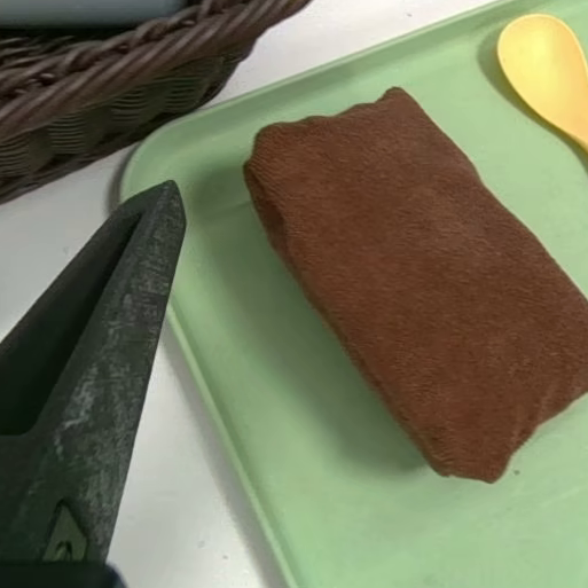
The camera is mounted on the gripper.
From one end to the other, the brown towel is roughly 13 centimetres.
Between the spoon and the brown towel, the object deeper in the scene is the spoon.
